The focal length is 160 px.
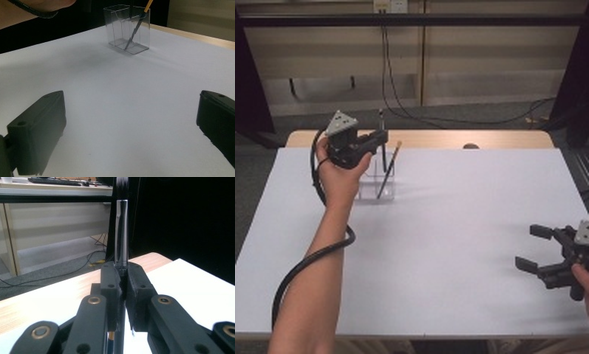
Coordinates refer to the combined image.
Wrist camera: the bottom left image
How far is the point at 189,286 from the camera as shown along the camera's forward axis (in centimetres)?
44.8

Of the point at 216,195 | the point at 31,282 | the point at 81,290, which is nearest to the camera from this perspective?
the point at 81,290

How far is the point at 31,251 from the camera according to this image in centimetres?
159.3

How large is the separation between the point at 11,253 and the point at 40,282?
34.8 centimetres

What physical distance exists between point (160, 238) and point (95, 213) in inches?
29.48

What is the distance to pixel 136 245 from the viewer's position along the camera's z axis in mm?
1620

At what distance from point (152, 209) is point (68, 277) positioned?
993mm

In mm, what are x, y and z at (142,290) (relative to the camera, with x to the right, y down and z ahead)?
(12, 12, 78)

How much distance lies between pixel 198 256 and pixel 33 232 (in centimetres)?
131.5

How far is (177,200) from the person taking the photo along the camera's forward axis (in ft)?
3.99

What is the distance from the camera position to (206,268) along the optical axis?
1.17m

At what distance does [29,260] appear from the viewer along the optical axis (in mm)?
1531

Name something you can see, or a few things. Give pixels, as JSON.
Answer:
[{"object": "dark brush", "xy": [120, 232]}]

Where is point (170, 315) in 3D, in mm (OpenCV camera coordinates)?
(21, 19, 64)

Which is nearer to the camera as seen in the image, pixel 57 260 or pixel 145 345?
pixel 145 345

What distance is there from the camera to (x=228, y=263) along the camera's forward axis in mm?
1061

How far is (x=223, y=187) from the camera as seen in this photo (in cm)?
99.0

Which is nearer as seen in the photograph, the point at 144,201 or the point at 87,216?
the point at 144,201
